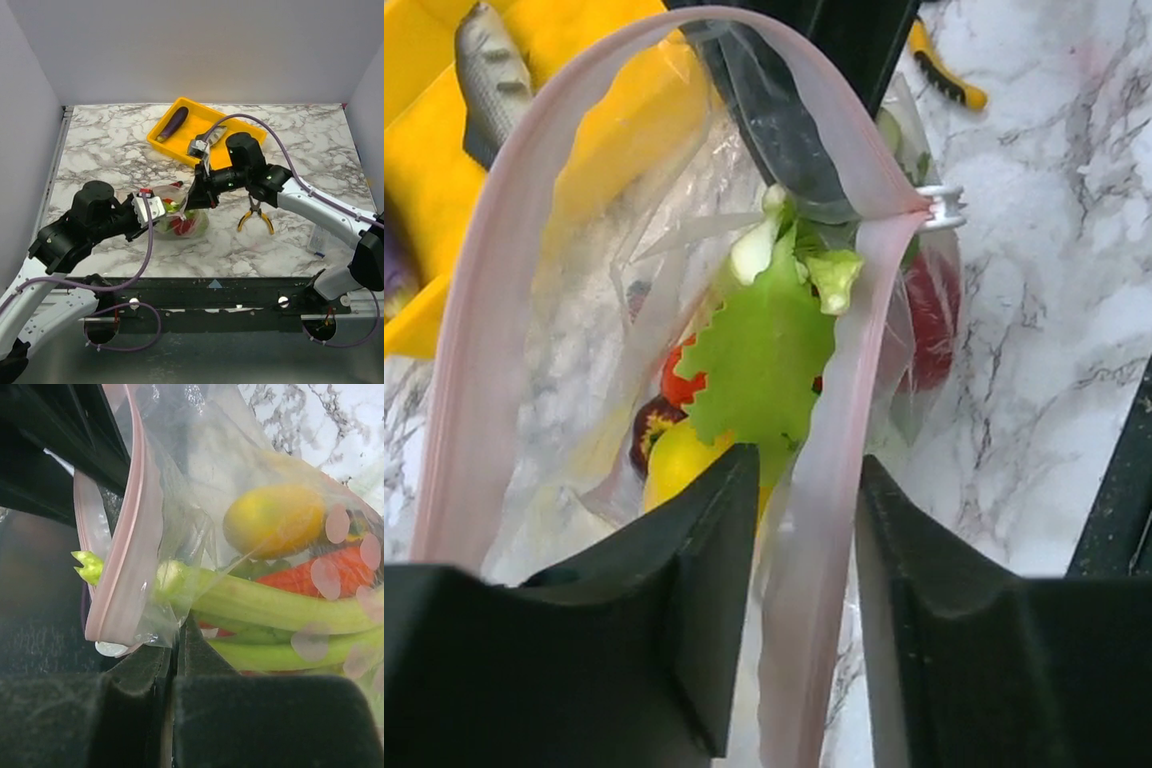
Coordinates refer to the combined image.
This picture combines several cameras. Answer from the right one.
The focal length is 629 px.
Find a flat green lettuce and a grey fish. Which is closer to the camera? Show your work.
Flat green lettuce: pixel (761, 352), depth ≈ 16.4 cm
Grey fish: pixel (491, 72), depth ≈ 47.0 cm
Depths: 16.4 < 47.0
Closer: flat green lettuce
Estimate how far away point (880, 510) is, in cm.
10.4
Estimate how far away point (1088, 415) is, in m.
0.358
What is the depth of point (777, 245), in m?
0.158
